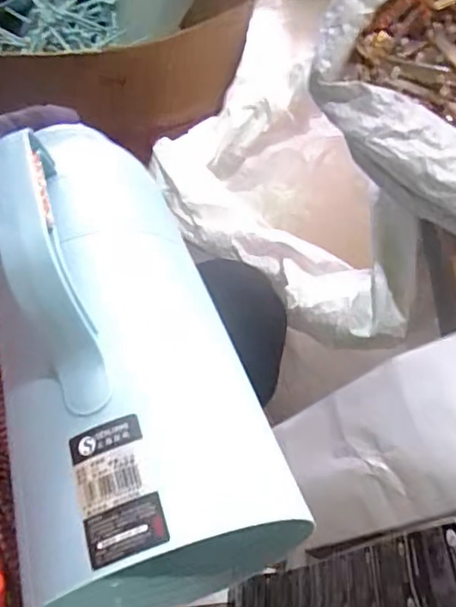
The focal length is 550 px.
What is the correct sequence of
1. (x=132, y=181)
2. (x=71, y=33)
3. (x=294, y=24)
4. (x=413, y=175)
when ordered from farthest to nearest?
(x=294, y=24) → (x=71, y=33) → (x=413, y=175) → (x=132, y=181)

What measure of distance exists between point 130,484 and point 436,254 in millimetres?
306

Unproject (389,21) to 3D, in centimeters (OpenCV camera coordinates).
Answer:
(13.4, -23.8, 47.5)

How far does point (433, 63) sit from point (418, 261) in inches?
6.38

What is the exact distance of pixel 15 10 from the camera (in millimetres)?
945

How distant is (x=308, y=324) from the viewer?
50.2 centimetres

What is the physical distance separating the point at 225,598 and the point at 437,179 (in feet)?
2.127

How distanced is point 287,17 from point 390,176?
5.362 ft

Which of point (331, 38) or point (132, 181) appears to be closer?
point (132, 181)

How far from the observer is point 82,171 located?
0.355 meters

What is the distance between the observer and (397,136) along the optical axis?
0.421 m

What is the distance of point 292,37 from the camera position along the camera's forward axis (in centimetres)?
184.7

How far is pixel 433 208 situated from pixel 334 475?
0.674 feet

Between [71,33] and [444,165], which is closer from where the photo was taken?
[444,165]

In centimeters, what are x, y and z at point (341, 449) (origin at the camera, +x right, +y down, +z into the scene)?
(8.1, 10.6, 41.4)

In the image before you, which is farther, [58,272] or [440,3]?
[440,3]

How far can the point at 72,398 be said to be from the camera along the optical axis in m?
0.247

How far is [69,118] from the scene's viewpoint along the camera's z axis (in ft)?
1.338

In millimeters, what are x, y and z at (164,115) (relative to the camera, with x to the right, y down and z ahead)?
(-116, -336, 968)

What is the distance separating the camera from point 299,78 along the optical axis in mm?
656

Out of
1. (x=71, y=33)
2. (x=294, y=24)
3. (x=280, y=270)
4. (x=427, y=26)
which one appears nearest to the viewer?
(x=427, y=26)

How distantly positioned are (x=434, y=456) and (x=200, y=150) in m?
0.431

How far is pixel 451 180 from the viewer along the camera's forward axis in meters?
0.391
